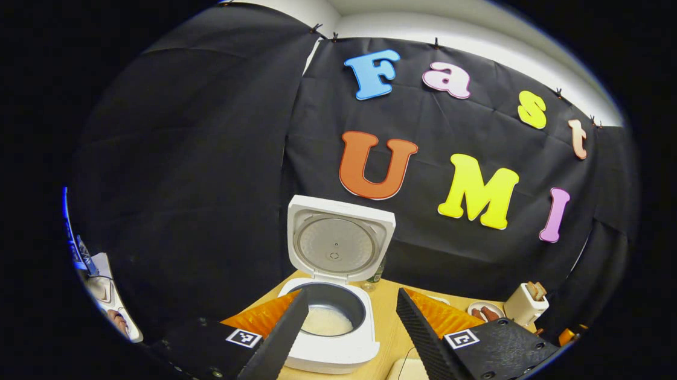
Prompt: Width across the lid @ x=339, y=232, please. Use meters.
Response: ~0.220m

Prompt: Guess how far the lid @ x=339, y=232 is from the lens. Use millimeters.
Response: ~397mm

